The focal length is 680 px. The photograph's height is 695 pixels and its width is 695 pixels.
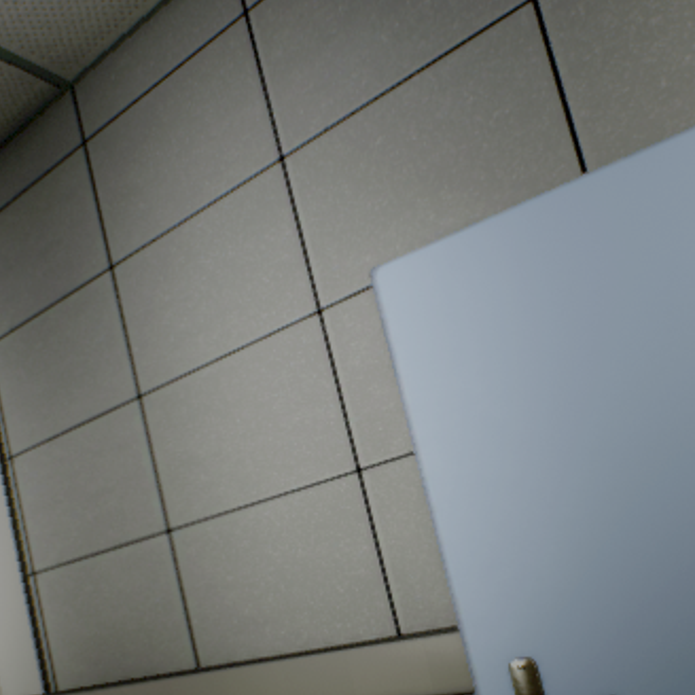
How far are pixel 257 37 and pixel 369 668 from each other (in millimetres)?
1922

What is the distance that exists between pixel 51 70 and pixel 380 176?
4.62 ft

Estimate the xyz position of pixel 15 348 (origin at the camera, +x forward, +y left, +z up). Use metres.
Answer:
(2.90, 1.33, -0.04)

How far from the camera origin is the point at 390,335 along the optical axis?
1658 mm

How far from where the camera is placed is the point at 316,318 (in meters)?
2.07

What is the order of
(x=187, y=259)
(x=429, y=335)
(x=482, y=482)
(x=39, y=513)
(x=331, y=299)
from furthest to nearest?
(x=39, y=513) → (x=187, y=259) → (x=331, y=299) → (x=429, y=335) → (x=482, y=482)

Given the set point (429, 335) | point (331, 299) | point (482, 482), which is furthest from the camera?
point (331, 299)

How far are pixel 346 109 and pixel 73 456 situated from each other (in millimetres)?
1611

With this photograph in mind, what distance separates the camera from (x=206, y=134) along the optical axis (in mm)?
2400

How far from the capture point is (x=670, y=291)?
137cm

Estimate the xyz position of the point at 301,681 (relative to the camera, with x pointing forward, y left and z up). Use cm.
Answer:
(189, 13, -100)

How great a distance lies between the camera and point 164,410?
239cm

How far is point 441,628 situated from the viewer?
1.68m

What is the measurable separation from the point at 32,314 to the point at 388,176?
1.65 meters

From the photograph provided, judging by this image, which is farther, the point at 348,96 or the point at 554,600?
the point at 348,96

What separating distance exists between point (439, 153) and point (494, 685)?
135 cm

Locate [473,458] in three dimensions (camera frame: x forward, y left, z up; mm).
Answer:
(1509, -291, -260)

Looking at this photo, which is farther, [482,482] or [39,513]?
[39,513]

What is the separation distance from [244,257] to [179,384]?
488 millimetres

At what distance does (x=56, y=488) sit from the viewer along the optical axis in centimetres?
269

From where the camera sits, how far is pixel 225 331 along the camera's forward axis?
227 cm

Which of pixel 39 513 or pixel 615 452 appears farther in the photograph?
pixel 39 513

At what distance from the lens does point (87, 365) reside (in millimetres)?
2640
